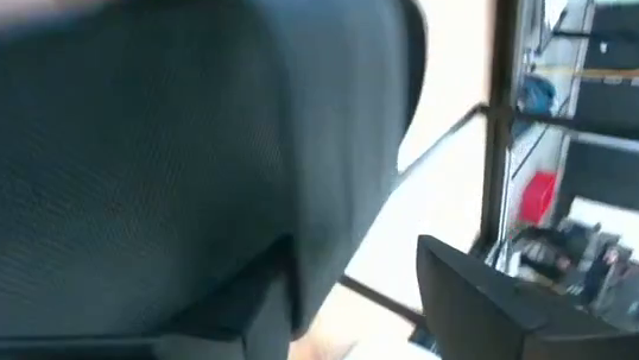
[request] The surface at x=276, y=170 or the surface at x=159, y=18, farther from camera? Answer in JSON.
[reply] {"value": "surface at x=276, y=170"}
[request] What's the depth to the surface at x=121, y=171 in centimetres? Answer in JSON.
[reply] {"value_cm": 8.0}
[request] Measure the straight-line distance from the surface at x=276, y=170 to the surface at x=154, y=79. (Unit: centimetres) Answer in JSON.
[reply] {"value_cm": 3.9}
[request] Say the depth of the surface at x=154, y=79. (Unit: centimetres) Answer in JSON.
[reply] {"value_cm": 8.2}
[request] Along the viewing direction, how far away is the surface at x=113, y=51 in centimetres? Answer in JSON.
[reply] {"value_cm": 7.6}
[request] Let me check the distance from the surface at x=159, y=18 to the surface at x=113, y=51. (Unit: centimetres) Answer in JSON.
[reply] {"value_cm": 1.2}
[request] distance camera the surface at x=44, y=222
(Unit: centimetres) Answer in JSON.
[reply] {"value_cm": 7.2}
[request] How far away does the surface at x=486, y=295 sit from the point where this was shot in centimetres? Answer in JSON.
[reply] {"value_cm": 6.8}
